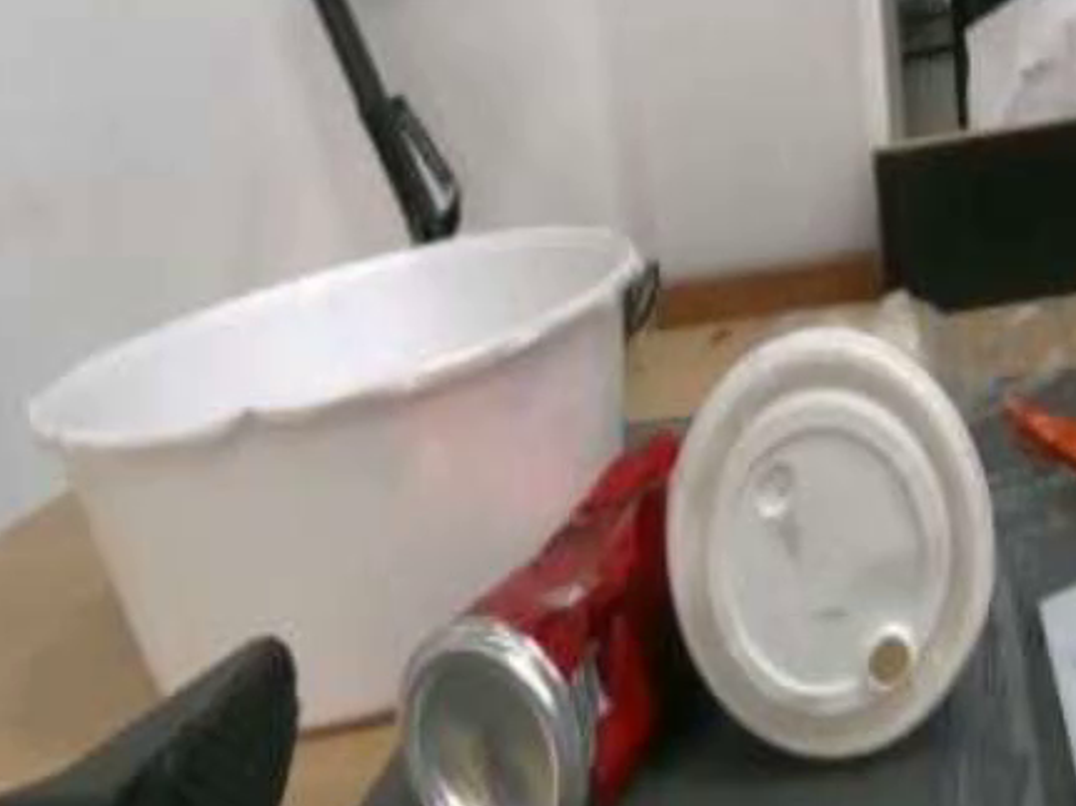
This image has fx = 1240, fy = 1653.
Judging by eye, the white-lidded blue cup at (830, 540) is 0.330m from the camera.
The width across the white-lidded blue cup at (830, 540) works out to 0.088m.
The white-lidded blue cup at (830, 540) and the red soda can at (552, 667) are 0.078m apart.
